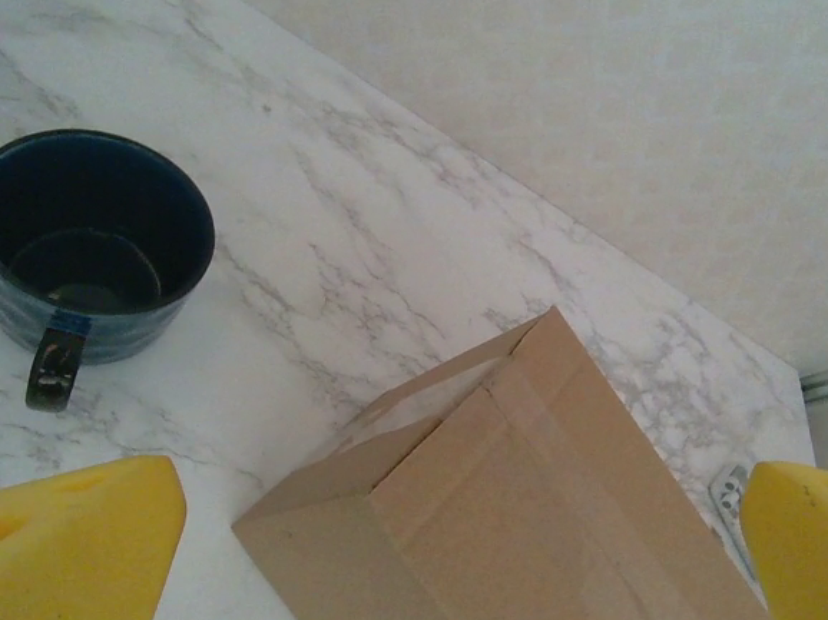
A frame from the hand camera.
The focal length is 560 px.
| end effector to the box at (530, 504) axial | 3 in. |
| left or right the dark blue mug at (93, 246) | Left. |
| the box at (530, 504) lateral position vs fingertips | Right: 1 in. |
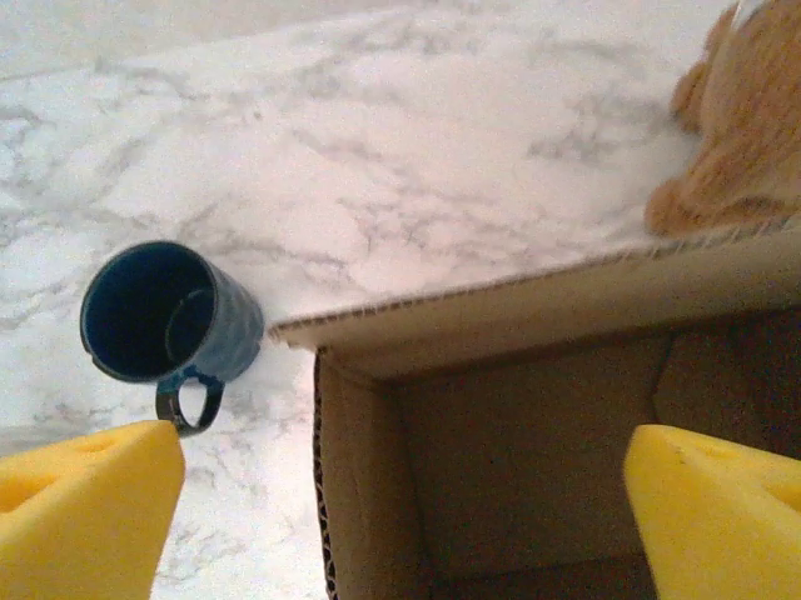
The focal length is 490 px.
| end effector to the dark blue mug axial | 10 in. |
| left or right the dark blue mug | Left. |
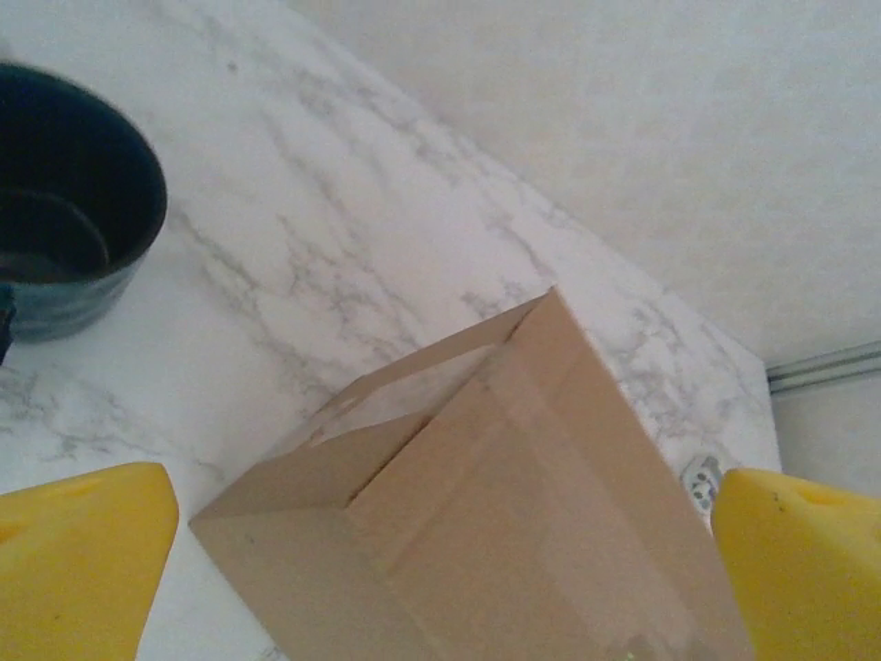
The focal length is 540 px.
| end effector to the dark blue mug at (62, 207) axial | 7 in. |
| left or right the dark blue mug at (62, 207) | Left. |
